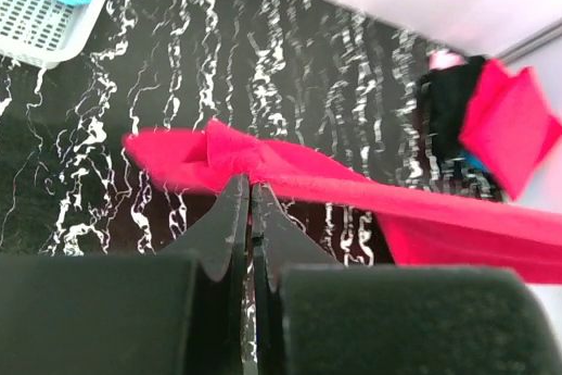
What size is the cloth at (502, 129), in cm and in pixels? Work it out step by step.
Physical size ≈ 20.7 cm
Edge pixels: (480, 160), (537, 83)
Size in the image = √((537 − 480)² + (160 − 83)²) = 96 px
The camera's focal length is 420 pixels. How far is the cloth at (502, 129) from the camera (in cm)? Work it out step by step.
Distance = focal length × physical size / size in the image = 420 × 20.7 / 96 = 90.6 cm
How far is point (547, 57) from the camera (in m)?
0.98
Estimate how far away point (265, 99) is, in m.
0.76
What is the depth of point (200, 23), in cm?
75.4
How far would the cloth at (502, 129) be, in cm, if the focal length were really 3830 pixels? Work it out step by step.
Distance = focal length × physical size / size in the image = 3830 × 20.7 / 96 = 825.8 cm
